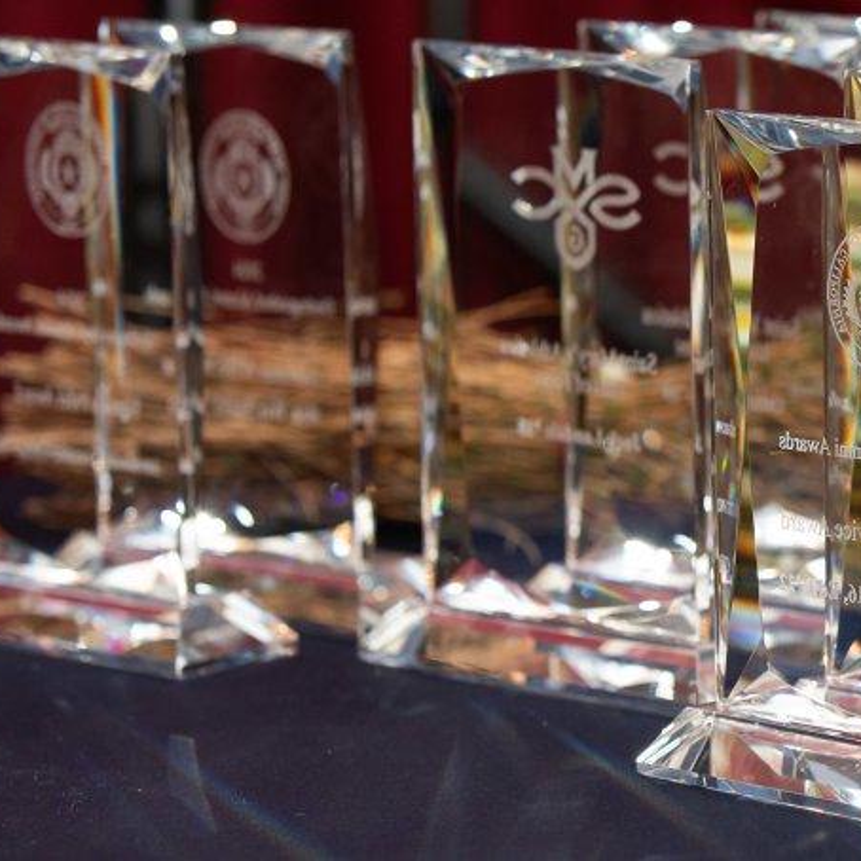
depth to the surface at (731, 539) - 105 cm
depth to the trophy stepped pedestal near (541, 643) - 115 cm
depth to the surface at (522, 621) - 116 cm
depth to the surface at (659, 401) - 113 cm
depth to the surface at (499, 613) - 117 cm
